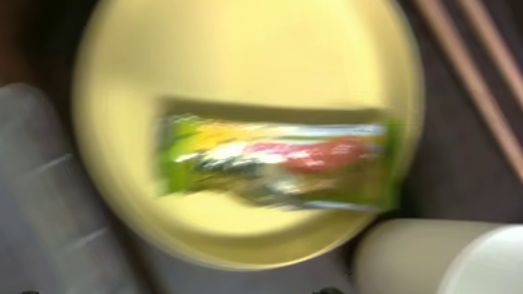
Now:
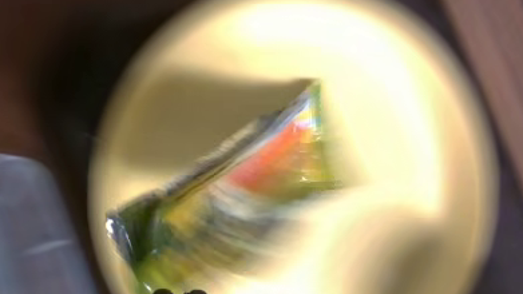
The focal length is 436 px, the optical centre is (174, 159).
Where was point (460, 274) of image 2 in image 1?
[397, 155]
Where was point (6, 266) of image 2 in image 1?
[20, 187]
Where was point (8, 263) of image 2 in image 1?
[22, 185]
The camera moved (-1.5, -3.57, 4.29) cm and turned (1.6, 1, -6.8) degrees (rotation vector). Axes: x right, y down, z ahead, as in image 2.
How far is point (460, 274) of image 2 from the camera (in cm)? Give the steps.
In image 1: (397, 155)
Lens distortion: small
Without the rotation = (397, 155) rotated by (-1.6, -1, 6.8) degrees = (386, 193)
Shift in y = 193 - 274 = -81 px
Pixels from centre = 193 - 159 = 34 px
Depth = (focal length * move down - pixels from centre * move ahead) / shift = (436 * (-3.57) - 34 * 4.29) / (-81) = (-1556.52 - 145.86) / (-81) = -1702.38 / (-81) = 21.0 cm
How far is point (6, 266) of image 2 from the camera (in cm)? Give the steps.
In image 1: (20, 187)
Lens distortion: small
Without the rotation = (20, 187) rotated by (-1.6, -1, 6.8) degrees = (8, 180)
Shift in y = 180 - 266 = -86 px
Pixels from centre = 180 - 159 = 21 px
Depth = (focal length * move down - pixels from centre * move ahead) / shift = (436 * (-3.57) - 21 * 4.29) / (-86) = (-1556.52 - 90.09) / (-86) = -1646.61 / (-86) = 19.1 cm
